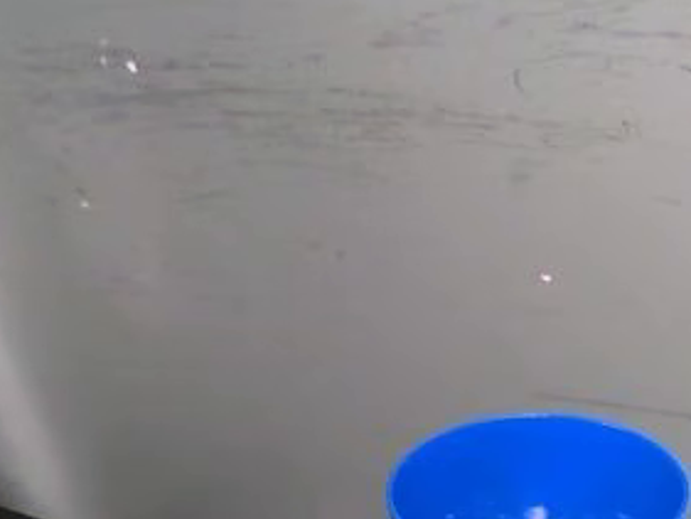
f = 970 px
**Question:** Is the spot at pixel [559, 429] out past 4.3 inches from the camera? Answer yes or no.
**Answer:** Yes.

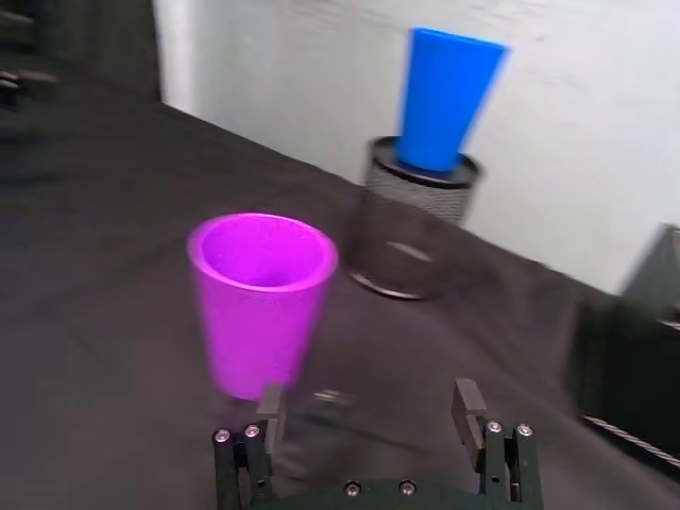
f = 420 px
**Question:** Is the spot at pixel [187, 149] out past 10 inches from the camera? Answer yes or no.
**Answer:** Yes.

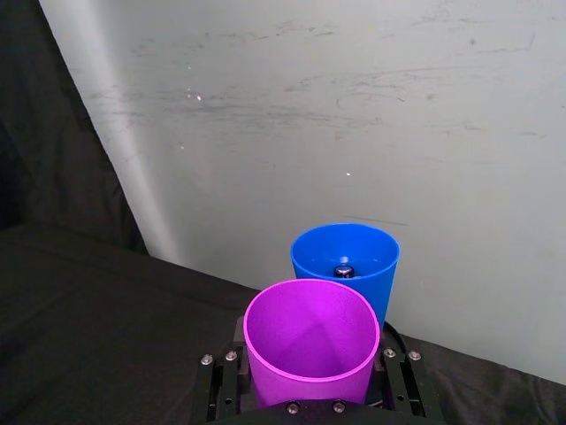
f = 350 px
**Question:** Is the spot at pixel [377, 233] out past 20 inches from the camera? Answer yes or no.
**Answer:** No.

